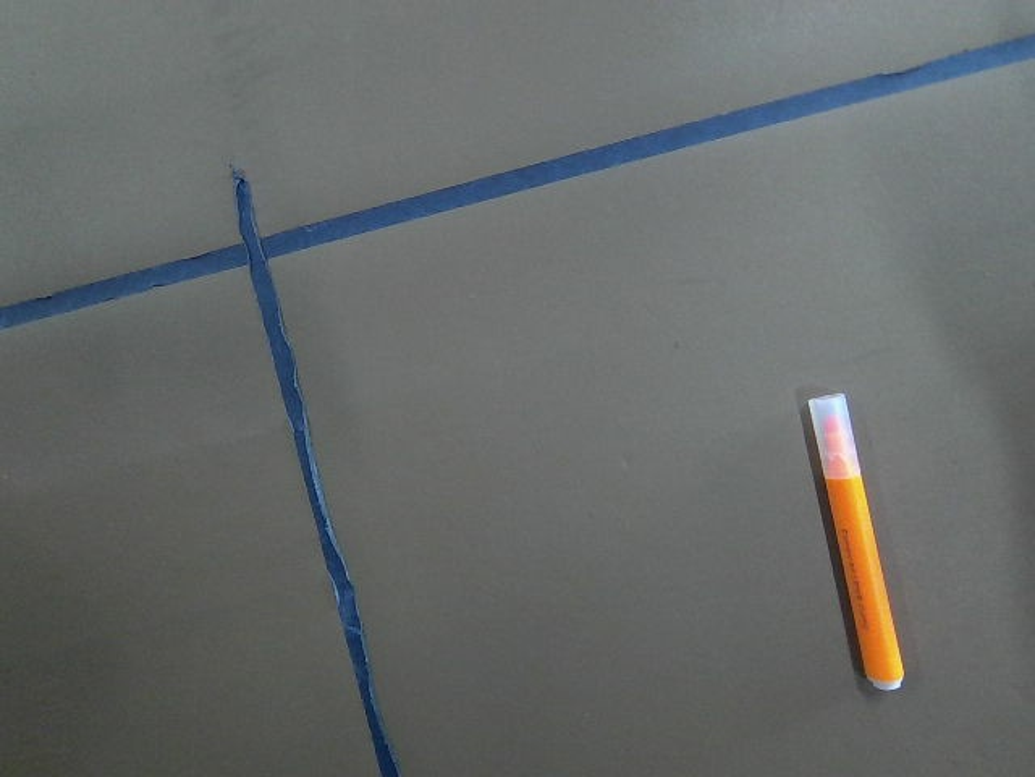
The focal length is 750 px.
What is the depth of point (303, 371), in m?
0.345
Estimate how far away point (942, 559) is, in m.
0.338
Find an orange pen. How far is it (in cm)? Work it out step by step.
Pixel: (870, 607)
Edges: (826, 397), (888, 690)
Size in the image = sqrt((888 - 826)^2 + (690 - 397)^2) = 299 px
Real size ≈ 13.3 cm
Depth = focal length * real size / size in the image = 750 * 13.3 / 299 = 33.4 cm
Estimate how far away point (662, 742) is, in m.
0.346
